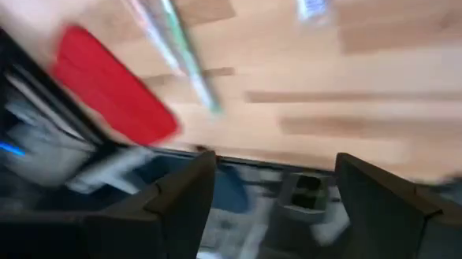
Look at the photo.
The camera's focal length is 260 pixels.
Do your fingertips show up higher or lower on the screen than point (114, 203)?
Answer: In the image, the fingertips appear higher than point (114, 203).
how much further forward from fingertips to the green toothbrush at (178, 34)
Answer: Looking down the gripper's axis, the fingertips are behind the green toothbrush at (178, 34) by 15 cm.
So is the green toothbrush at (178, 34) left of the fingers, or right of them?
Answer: With respect to the fingers, the green toothbrush at (178, 34) is located on the left.
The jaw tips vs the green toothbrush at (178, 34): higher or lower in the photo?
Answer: The jaw tips are lower in the photo.
